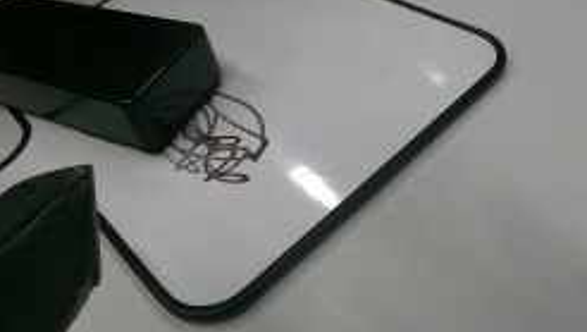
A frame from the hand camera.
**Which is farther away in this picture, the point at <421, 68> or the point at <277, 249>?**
the point at <421, 68>

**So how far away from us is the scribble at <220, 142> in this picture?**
around 19.8 cm

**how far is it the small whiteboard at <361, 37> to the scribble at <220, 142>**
around 7.9 cm

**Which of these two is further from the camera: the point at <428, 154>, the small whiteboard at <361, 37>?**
the small whiteboard at <361, 37>

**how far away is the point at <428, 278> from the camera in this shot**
around 15.2 cm

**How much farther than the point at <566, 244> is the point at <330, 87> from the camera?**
around 5.7 cm

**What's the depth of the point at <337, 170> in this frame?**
around 17.9 cm

